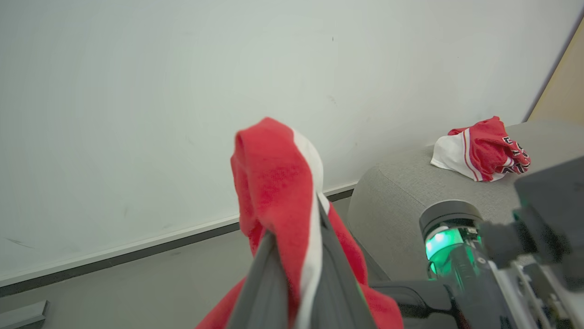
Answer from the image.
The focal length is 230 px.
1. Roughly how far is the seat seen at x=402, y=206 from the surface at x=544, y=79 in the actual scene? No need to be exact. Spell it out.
one thousand four hundred seventy millimetres
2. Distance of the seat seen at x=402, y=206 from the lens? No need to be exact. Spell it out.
five hundred eleven millimetres
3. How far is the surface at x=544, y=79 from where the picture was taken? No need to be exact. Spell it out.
one thousand two hundred three millimetres
